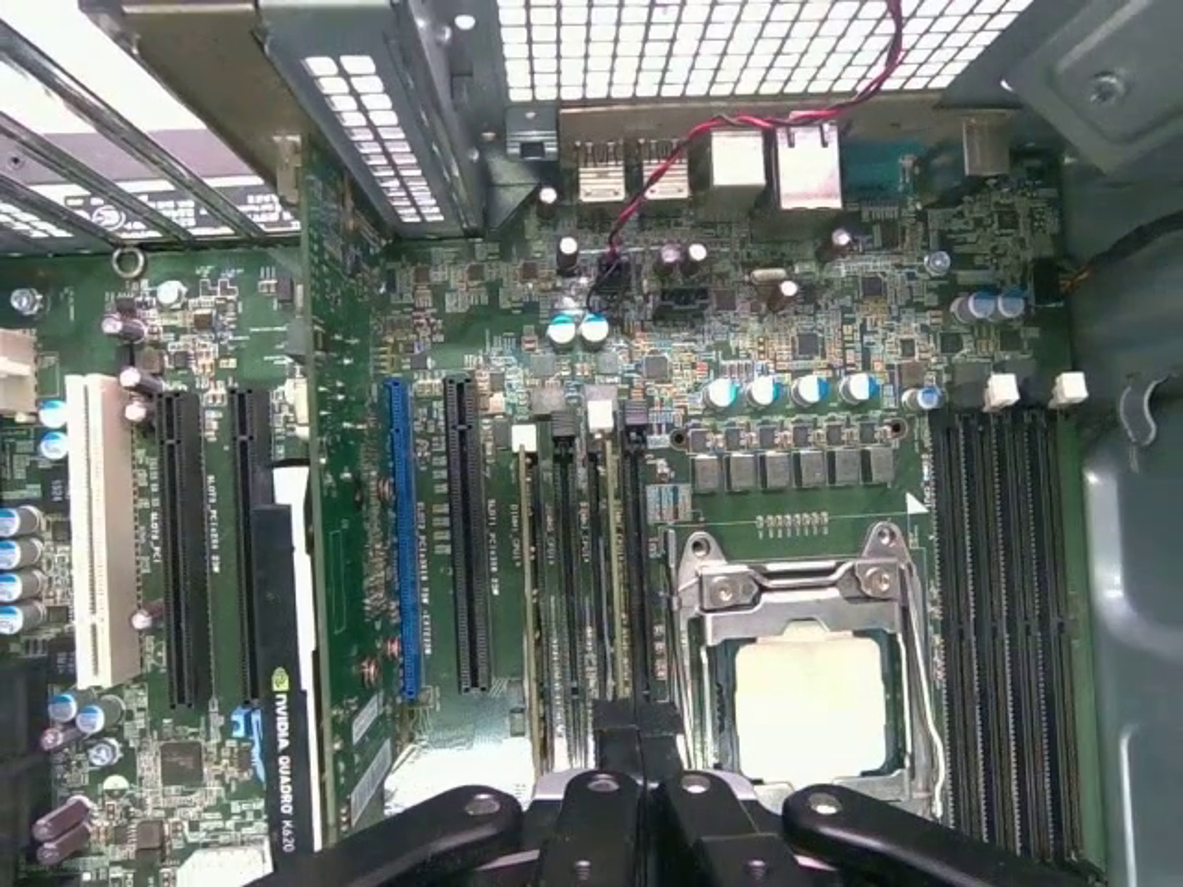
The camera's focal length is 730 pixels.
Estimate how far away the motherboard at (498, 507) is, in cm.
21.3
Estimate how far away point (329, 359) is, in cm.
15.3
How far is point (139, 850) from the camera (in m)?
0.207
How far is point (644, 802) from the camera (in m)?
0.117
